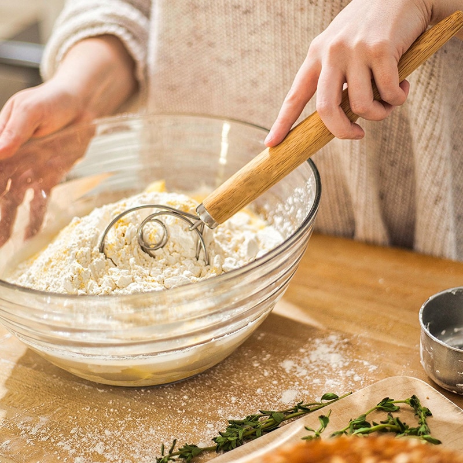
(1) Estimate the distance from the camera to the fresh thyme sprig at (385,423). (in cm) Just the number.
Solution: 55.9
(2) The metal coil of whisk is how far from the camera, in cm? Just the number.
Solution: 64.2
(3) Determine whether the surface at (460,235) is positioned at a distance of less than 200 cm from the camera. Answer yes or no.
Solution: Yes
(4) How far off is the metal coil of whisk at (162,227) from the flour pile at (135,263), in cm? Just the number.
Solution: 3.5
(5) How far is the surface at (368,185) from the surface at (460,235), in cm? Just the number.
Solution: 10.6
